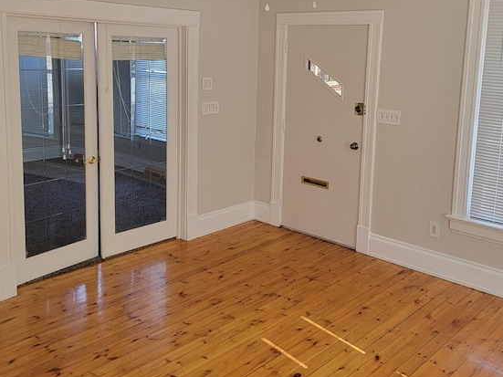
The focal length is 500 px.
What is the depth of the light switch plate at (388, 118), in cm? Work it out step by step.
Opposite edges: (376, 116), (400, 118)
Physical size ≈ 20.6 cm
Size in the image = sqrt((400 - 376)^2 + (118 - 116)^2) = 24 px
Distance = focal length * physical size / size in the image = 500 * 20.6 / 24 = 429.2 cm
